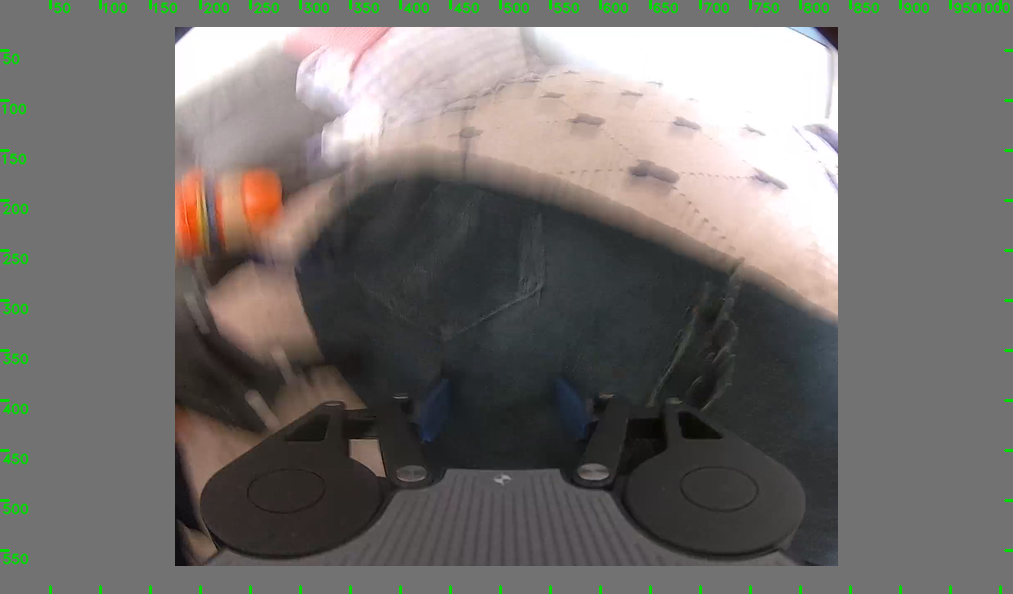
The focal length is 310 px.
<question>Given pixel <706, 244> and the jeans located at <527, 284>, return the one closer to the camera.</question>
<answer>The jeans located at <527, 284></answer>
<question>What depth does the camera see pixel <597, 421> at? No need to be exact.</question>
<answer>0.08 meters</answer>
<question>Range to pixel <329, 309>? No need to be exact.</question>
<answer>0.21 meters</answer>
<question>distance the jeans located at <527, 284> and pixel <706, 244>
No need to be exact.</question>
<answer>0.18 meters</answer>
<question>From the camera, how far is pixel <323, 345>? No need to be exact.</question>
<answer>0.19 meters</answer>
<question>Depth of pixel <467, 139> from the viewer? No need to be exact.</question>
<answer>0.53 meters</answer>
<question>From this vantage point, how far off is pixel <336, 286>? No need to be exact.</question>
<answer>0.22 meters</answer>
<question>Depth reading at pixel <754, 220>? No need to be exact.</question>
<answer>0.25 meters</answer>
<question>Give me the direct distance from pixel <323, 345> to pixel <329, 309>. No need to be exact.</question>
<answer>0.03 meters</answer>
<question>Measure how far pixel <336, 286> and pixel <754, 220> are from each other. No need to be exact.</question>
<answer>0.42 meters</answer>
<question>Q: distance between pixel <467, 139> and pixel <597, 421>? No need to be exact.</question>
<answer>0.58 meters</answer>
